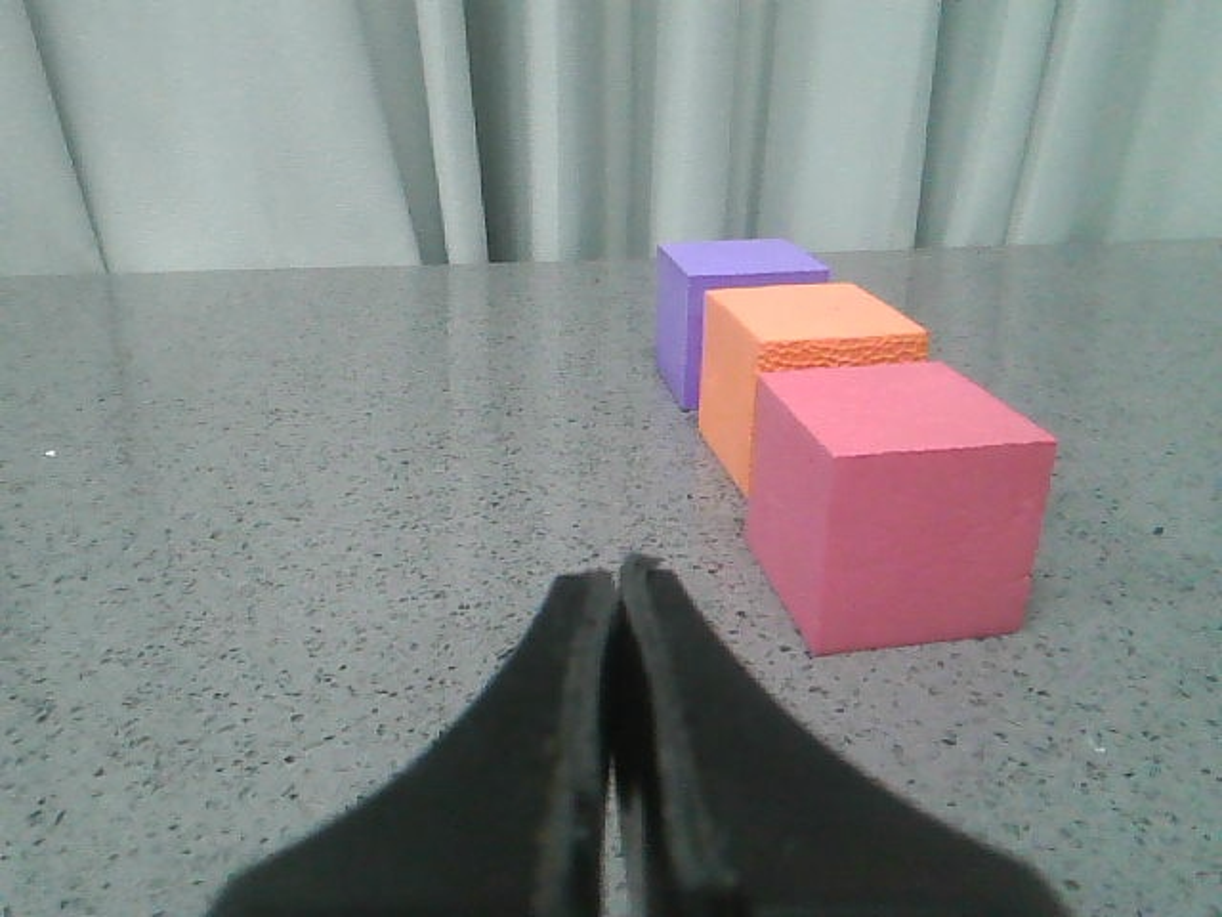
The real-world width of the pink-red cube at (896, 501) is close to 8.3 centimetres.
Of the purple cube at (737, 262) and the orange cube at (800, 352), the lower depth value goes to the orange cube.
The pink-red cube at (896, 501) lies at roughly 23.6 centimetres from the camera.
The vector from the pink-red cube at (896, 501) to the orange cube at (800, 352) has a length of 8.2 centimetres.
